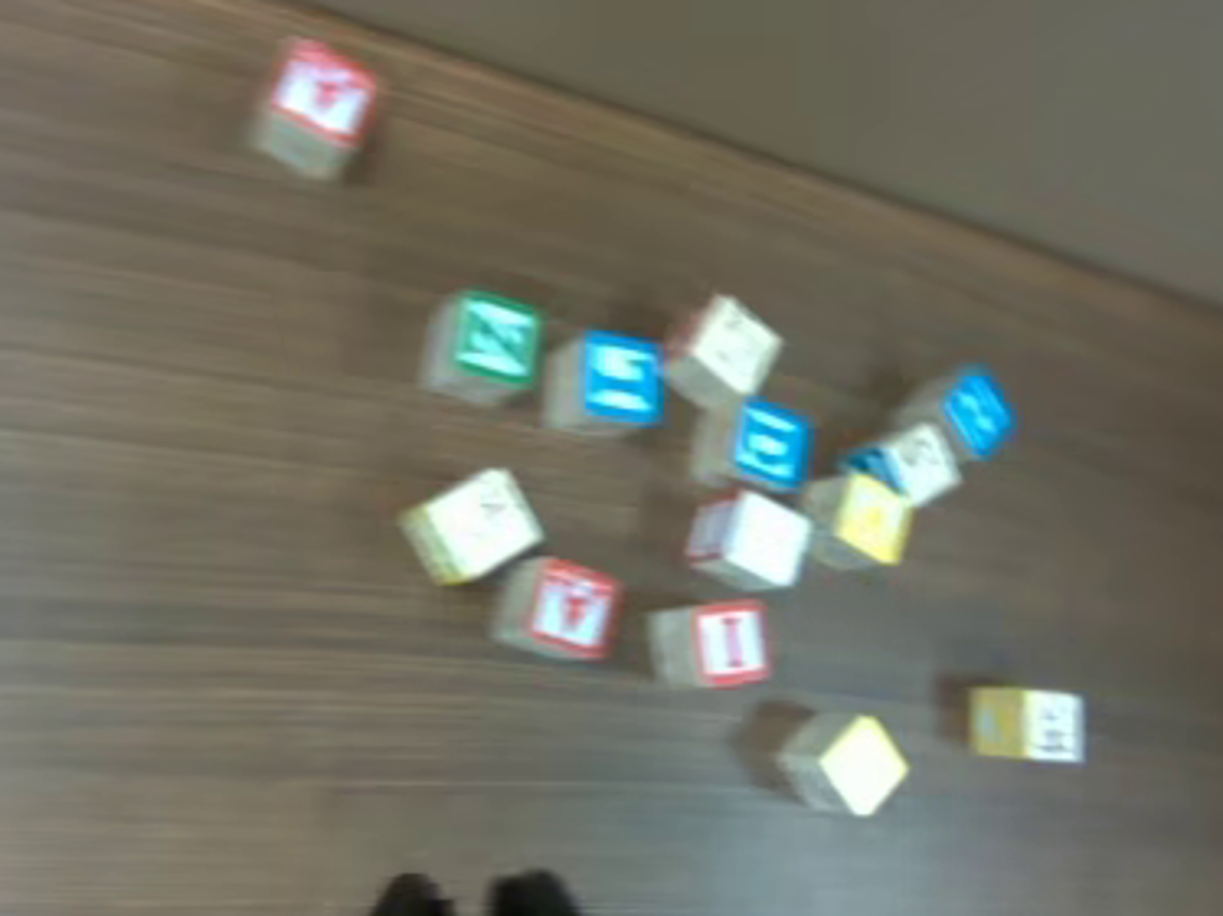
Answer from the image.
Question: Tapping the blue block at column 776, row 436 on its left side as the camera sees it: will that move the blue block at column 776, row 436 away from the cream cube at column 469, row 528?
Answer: yes

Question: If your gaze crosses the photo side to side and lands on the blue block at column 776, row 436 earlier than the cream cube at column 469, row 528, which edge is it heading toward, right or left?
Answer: left

